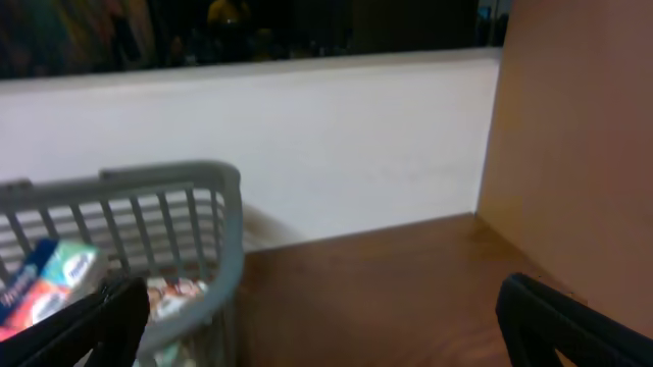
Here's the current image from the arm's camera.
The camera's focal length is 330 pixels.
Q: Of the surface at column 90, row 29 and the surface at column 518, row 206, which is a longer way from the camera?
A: The surface at column 518, row 206.
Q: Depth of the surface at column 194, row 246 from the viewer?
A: 50.8 centimetres.
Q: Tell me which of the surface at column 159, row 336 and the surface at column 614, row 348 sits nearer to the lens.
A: The surface at column 614, row 348.
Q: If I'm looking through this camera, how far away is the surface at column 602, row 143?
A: 51.8 centimetres.
